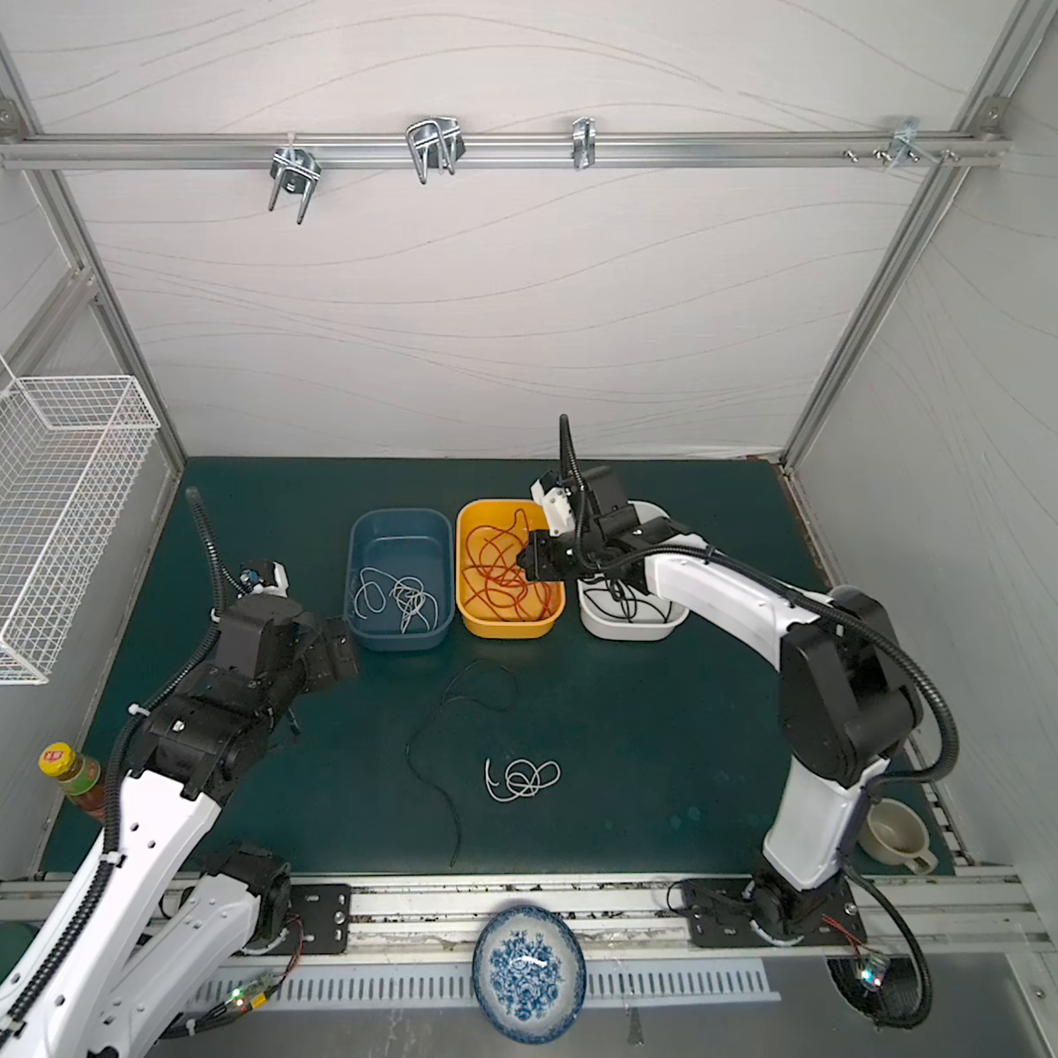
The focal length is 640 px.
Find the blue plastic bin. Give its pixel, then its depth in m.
(399, 569), 1.062 m
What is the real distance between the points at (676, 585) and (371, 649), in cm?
50.8
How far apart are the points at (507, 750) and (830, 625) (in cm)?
48.3
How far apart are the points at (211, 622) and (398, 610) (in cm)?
48.3
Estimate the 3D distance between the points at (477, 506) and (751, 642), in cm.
58.7
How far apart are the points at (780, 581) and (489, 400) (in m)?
0.688
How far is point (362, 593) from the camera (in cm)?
102.2
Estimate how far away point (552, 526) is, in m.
0.841
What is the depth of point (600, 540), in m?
0.733
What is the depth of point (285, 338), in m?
1.054
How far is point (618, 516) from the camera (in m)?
0.739
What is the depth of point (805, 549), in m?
1.117
